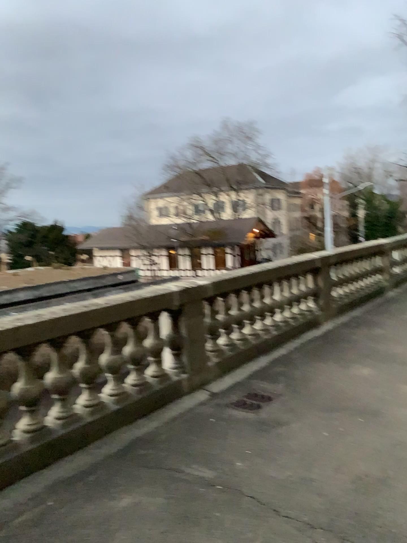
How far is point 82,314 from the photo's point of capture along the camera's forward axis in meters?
3.41

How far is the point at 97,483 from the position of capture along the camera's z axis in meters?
2.96

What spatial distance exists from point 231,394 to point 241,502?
73.7 inches

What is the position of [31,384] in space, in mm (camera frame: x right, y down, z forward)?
(-1202, 833, 3158)

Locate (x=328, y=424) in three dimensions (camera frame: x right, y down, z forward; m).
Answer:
(0.99, 1.25, 3.53)

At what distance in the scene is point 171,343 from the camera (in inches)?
170

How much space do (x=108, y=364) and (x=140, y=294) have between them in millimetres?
650

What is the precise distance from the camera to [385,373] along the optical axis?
15.1 ft

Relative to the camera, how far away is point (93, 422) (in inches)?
139

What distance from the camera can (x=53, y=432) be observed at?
3295mm

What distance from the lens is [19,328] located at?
304cm

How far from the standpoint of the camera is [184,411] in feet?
13.4

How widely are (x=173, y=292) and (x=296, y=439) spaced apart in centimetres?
167

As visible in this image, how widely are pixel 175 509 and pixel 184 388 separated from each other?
5.97ft

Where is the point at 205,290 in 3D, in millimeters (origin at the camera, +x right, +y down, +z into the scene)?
(31, 255, 4566)

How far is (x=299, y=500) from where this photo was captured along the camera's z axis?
2557mm

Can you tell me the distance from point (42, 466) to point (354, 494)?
2097 millimetres
